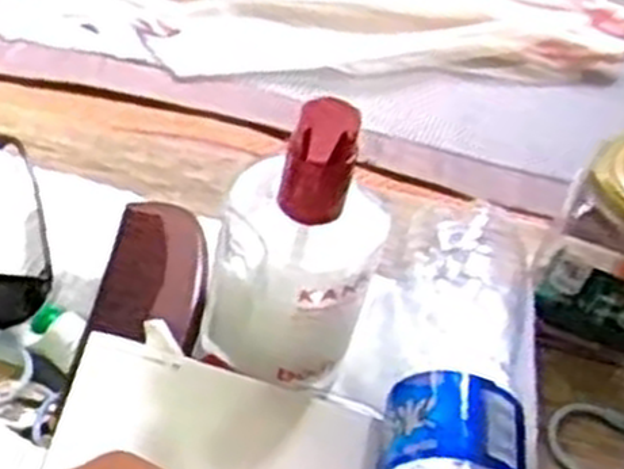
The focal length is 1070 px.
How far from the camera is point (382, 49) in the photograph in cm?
102.5

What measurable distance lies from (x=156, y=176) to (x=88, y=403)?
19.3 centimetres

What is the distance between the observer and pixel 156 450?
1.532ft

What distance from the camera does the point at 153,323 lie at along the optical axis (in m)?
0.502

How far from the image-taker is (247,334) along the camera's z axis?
490 millimetres

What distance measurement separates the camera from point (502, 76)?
3.488ft

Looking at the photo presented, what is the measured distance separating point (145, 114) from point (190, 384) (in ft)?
1.376

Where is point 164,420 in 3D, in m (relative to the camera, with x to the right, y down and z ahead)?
(-0.066, 0.083, 0.474)

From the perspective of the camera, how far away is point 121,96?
0.882 metres

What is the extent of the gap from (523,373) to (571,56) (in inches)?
24.41

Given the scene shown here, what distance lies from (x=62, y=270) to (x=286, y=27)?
49.8cm

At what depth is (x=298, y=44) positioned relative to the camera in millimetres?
983

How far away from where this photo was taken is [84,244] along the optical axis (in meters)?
0.552

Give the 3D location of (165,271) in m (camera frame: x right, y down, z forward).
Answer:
(-0.073, 0.018, 0.530)

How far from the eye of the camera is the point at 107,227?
55.8 cm

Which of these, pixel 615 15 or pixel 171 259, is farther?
pixel 615 15

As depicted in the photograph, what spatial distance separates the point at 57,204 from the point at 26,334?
8.0cm

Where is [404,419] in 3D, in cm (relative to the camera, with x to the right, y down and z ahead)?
(3.9, 8.0, 47.2)
